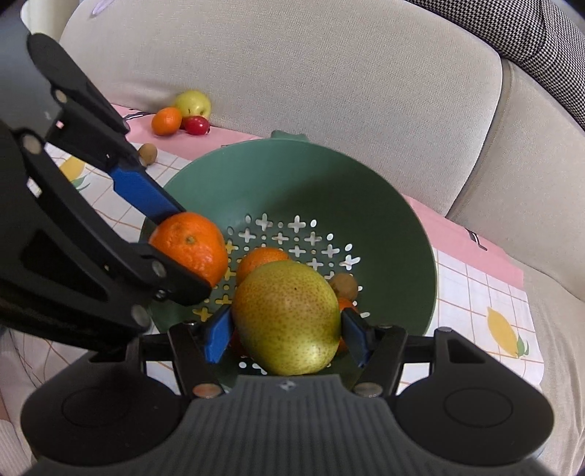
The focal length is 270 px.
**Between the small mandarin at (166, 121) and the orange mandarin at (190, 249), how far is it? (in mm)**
287 mm

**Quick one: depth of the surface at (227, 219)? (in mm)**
244 mm

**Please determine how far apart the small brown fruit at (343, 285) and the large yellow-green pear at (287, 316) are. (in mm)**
114 mm

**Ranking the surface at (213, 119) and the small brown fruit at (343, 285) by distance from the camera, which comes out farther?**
the surface at (213, 119)

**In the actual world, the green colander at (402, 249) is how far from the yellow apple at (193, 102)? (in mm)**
346 mm

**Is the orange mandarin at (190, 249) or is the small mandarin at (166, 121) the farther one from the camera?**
the small mandarin

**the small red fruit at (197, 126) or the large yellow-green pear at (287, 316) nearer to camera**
the large yellow-green pear

